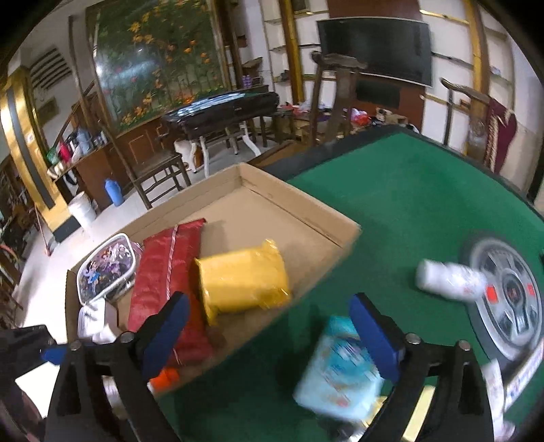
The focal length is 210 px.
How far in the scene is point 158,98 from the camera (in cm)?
202.4

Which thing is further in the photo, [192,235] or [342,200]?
[342,200]

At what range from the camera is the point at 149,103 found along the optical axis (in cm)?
197.5

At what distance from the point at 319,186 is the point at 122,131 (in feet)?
9.203

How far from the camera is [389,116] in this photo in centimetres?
160.3

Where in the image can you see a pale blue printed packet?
(337, 374)

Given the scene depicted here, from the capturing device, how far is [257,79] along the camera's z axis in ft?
8.639

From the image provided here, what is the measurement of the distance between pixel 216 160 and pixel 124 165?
1.321 metres

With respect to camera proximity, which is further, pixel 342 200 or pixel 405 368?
pixel 342 200

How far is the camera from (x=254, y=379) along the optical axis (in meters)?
0.137

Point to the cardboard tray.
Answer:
(272, 190)

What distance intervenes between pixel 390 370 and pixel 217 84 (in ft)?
11.223

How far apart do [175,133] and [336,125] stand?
1.327 metres

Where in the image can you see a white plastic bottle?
[449,279]

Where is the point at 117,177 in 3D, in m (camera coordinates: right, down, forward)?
(-1.890, -0.709, 2.028)

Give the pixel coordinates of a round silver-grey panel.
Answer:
(510,306)

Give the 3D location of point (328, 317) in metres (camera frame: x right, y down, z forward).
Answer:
(0.053, 0.072, 0.168)

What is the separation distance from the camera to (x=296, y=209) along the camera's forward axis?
24.0 cm

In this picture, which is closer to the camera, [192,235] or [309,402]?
[309,402]

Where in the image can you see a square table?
(391, 190)

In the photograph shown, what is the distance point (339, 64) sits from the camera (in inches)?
19.81

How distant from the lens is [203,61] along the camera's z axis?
6.890 ft
